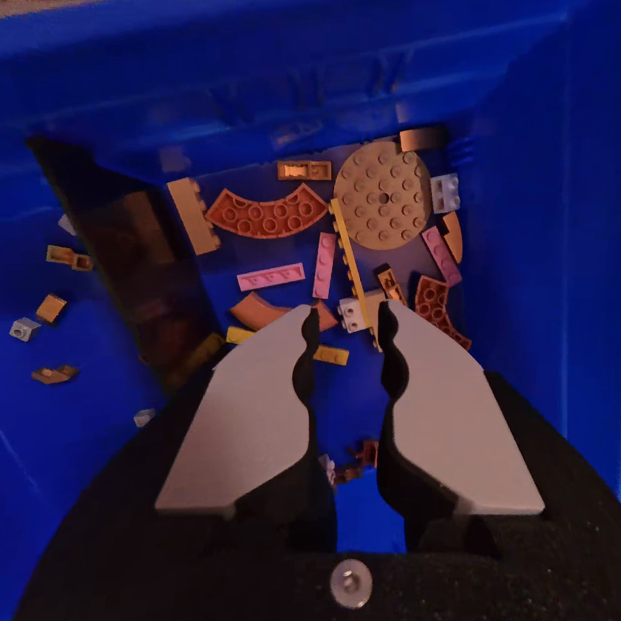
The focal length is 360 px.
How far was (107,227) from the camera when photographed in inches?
4.77

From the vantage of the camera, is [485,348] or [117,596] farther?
[485,348]

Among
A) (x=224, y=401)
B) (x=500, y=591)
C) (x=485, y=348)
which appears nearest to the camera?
(x=500, y=591)

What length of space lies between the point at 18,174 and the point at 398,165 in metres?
0.142

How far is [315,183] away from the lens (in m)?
0.175

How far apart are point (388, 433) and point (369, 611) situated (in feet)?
0.110

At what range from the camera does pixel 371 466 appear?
213 millimetres

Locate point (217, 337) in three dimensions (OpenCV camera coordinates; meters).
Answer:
(-0.044, 0.014, 0.183)

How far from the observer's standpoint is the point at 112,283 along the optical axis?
0.113 m

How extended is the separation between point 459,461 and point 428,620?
2.9 centimetres

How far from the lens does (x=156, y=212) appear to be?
0.160m

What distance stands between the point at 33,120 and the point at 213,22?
0.056 meters

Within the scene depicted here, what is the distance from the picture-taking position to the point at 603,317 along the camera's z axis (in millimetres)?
94

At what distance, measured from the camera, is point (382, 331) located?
125mm

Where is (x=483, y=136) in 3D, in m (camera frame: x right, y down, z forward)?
(0.069, -0.068, 0.138)

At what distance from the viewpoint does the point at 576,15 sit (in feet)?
0.286

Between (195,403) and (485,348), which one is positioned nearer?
(195,403)

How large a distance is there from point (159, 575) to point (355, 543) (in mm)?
148

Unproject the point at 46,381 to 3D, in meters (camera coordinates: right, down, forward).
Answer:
(-0.131, 0.037, 0.196)

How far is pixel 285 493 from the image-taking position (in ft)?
0.221

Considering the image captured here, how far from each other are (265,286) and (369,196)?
6.6 cm

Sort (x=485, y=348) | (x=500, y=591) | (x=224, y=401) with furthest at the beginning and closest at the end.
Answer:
1. (x=485, y=348)
2. (x=224, y=401)
3. (x=500, y=591)

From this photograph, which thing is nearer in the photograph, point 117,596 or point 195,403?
point 117,596
